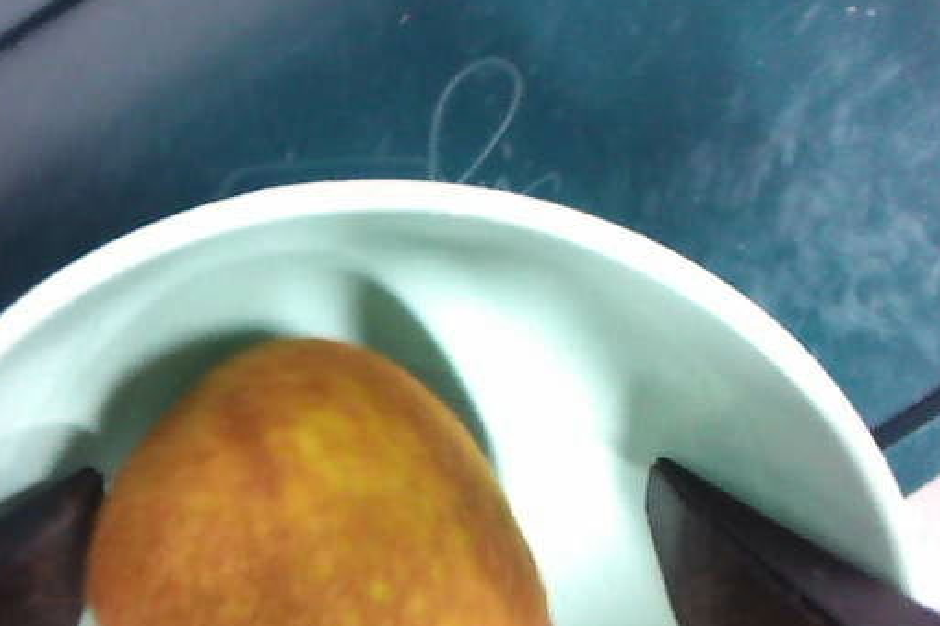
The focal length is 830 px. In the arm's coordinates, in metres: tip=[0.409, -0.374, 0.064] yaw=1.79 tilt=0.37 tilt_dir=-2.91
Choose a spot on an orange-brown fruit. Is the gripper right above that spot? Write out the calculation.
Orange-brown fruit: at (321, 544)
Spot straight below the gripper: (387, 487)
Gap right in the picture ~ -0.008 m
Gap up in the picture ~ -0.002 m
Picture right, in the arm's axes = (cos(yaw), sin(yaw)) = (cos(1.79), sin(1.79)) = (-0.217, 0.976)
Picture up, in the arm's axes = (-sin(yaw), cos(yaw)) = (-0.976, -0.217)
Move = gap right * picture right + gap up * picture up = -0.008 * (-0.217, 0.976) + (-0.002) * (-0.976, -0.217) = (0.004, -0.007) m
Target = tip + move = (0.409, -0.374) + (0.004, -0.007) = (0.413, -0.381) m
Distance to move = sqrt(0.004**2 + (-0.007)**2) = 0.008 m
Lined up (within 0.02 m)? 0.008 < 0.02, so yes
